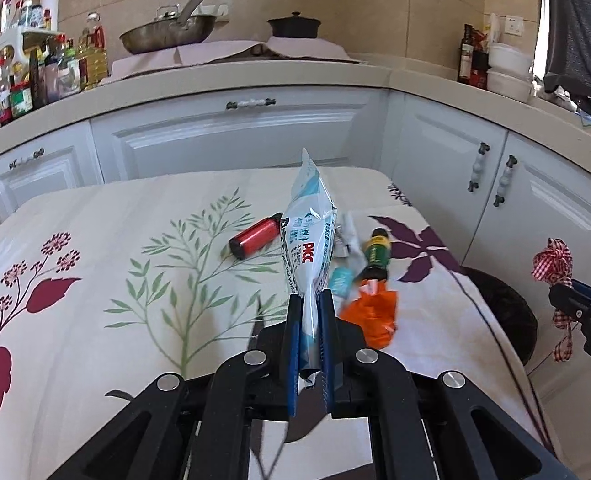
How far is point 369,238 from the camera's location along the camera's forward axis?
0.304m

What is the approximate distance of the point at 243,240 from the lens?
10.40 inches

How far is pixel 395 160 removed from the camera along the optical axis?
0.791 metres

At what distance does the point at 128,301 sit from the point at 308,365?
0.206 metres

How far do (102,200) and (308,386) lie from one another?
425mm

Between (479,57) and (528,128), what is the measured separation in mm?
586

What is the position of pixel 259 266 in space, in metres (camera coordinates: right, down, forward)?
(-0.034, 0.025, 0.267)

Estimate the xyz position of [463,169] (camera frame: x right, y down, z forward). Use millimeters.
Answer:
(394, -165, 562)

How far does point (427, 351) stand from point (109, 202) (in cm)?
46.4

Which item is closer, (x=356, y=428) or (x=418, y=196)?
(x=356, y=428)

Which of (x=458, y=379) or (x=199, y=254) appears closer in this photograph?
(x=458, y=379)

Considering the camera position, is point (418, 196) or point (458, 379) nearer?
point (458, 379)

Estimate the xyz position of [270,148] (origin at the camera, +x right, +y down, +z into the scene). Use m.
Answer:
(-0.065, -0.236, 0.697)

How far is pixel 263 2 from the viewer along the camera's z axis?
0.851 m

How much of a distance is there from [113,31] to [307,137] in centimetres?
93.4

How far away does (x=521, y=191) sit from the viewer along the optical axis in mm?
429

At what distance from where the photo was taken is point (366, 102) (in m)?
0.714

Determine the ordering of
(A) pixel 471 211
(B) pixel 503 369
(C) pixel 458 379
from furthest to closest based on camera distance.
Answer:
(A) pixel 471 211
(B) pixel 503 369
(C) pixel 458 379

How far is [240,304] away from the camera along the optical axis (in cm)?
22.9

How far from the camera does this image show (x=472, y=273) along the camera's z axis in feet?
1.678

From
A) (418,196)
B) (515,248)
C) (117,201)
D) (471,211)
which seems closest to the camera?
(117,201)

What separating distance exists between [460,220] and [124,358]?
2.333 feet

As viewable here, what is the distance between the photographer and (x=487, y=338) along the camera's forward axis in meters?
0.188
